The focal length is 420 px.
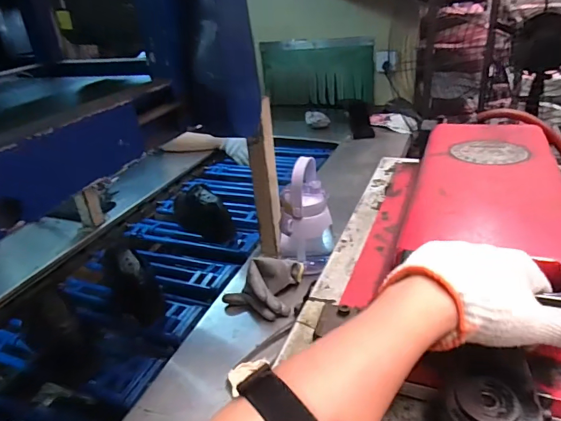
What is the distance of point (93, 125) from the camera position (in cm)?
45.3

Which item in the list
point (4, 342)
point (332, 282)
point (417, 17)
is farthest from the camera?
point (417, 17)

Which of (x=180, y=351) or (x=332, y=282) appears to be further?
(x=180, y=351)

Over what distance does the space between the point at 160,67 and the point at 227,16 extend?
11.8cm

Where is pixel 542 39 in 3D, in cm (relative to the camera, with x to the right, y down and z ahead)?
(68.1, -44.5, 108.1)

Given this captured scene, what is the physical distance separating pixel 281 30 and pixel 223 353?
1691 mm

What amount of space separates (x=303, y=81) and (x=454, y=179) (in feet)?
5.439

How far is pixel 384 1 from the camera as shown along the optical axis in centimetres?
174.4

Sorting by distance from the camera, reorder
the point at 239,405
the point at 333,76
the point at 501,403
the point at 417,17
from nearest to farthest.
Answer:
the point at 239,405 < the point at 501,403 < the point at 417,17 < the point at 333,76

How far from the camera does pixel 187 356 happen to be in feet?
2.225

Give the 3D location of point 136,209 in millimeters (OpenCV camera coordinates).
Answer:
(-419, -4, 1211)

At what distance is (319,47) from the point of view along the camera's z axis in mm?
1953

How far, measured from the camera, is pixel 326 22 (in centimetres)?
189.3

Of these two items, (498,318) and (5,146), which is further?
(5,146)

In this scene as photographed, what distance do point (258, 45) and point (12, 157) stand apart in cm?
182.0

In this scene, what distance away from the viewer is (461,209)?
0.447 m

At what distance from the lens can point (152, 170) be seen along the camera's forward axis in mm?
1581

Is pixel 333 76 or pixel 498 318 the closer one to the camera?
pixel 498 318

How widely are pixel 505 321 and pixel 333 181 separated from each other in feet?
3.099

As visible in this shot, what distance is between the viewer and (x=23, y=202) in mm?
397

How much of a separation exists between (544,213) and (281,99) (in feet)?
5.938

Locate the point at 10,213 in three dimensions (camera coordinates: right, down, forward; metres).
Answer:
(-0.253, 0.003, 0.390)

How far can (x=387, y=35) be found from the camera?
5.908 ft
